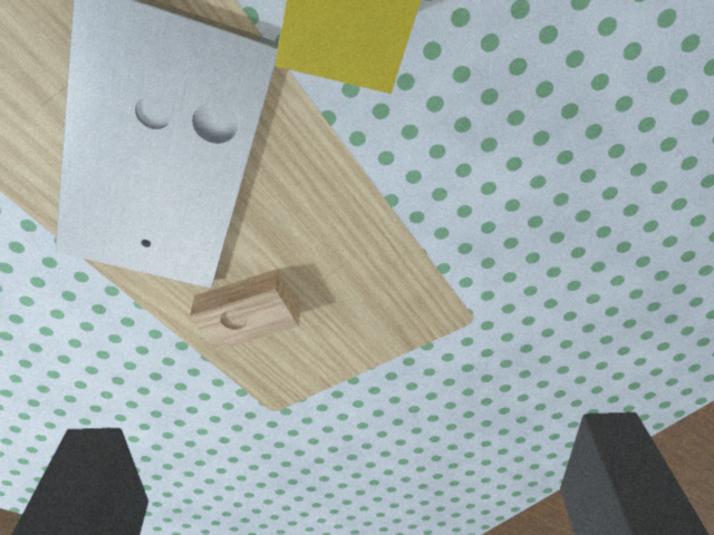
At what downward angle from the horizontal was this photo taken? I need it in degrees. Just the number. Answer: 50
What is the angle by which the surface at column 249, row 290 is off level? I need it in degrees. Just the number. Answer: 90
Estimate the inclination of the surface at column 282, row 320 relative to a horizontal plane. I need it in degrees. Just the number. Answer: 0
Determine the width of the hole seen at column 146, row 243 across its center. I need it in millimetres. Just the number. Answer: 7
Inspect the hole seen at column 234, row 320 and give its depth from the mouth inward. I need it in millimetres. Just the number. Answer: 4
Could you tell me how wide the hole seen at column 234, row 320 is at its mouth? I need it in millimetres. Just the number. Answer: 20
